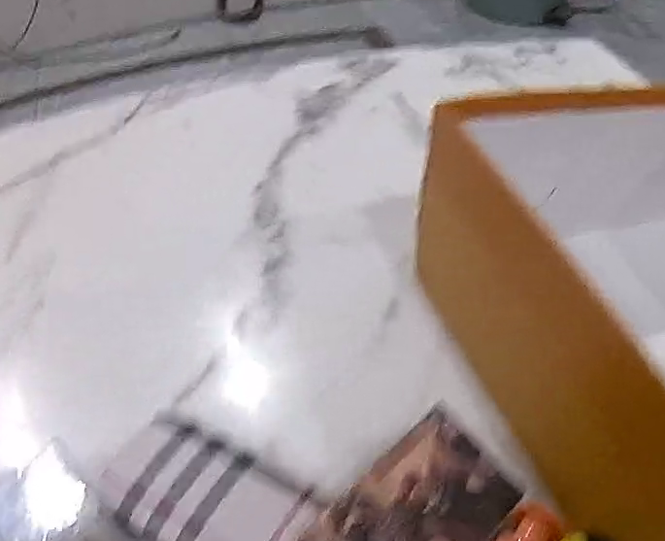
The camera sees the spot at pixel (438, 495) at a depth of 11.2 inches.
Measured point to point, the spot at pixel (561, 284) and the spot at pixel (323, 500) are 5.3 inches apart.
Looking through the camera, the spot at pixel (323, 500) is about 11.7 inches away.
Along the camera's viewing axis, the spot at pixel (285, 101) is 23.0 inches out.
The depth of the spot at pixel (346, 120) is 22.1 inches.
From where the picture was taken, the spot at pixel (120, 253) is about 17.6 inches away.
Looking through the camera, the spot at pixel (561, 284) is about 10.8 inches away.
The camera is separated from the spot at pixel (48, 77) by 59.9 inches.
